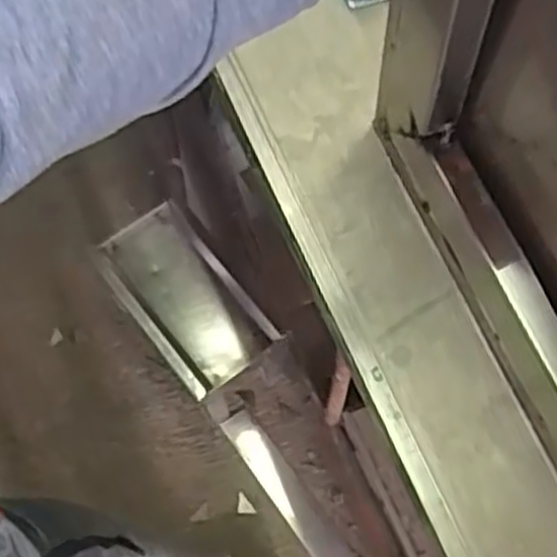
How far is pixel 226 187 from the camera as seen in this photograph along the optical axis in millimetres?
1534

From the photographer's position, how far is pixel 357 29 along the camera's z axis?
75.6 centimetres

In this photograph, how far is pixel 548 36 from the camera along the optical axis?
1.728 ft

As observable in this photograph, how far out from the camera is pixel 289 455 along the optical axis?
1.35 metres

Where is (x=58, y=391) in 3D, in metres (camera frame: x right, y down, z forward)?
(-0.392, 0.201, 1.406)

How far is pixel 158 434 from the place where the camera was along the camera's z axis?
1363 mm

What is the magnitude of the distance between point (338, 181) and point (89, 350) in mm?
862

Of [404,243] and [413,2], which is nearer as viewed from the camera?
[413,2]

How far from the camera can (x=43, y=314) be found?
1.45 m

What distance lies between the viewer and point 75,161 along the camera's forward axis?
1501 millimetres

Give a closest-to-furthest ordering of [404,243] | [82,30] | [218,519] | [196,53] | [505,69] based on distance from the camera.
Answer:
[82,30], [196,53], [505,69], [404,243], [218,519]

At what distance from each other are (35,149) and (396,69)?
0.37 m

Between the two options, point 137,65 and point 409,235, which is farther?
point 409,235

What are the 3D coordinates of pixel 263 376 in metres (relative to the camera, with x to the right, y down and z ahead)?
(-0.025, 0.168, 1.357)

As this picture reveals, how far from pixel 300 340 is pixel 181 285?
0.24 meters

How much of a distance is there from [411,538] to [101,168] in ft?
2.82

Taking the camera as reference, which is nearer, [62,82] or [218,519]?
[62,82]

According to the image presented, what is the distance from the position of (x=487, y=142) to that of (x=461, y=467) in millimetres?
247

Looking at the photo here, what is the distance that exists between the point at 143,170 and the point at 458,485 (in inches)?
41.57

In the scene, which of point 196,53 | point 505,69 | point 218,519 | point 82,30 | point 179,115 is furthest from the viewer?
point 179,115

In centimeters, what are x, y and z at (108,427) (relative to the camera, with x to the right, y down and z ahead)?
(-29.6, 26.1, 137.6)

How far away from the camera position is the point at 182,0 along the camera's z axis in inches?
13.78

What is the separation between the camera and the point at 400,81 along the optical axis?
63.3 cm
